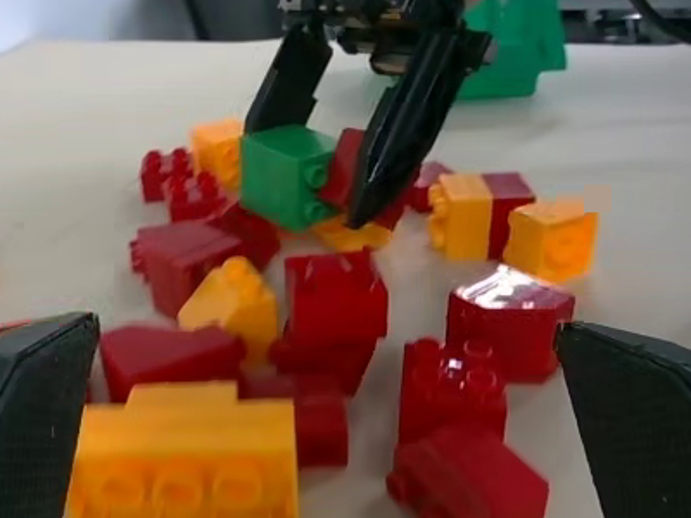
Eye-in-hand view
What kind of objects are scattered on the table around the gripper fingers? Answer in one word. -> blocks
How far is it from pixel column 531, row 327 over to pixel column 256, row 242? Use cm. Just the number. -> 11.2
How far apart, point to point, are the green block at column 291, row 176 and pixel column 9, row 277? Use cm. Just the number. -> 13.6
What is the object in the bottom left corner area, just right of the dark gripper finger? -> a yellow toy block
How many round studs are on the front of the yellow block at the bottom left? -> three
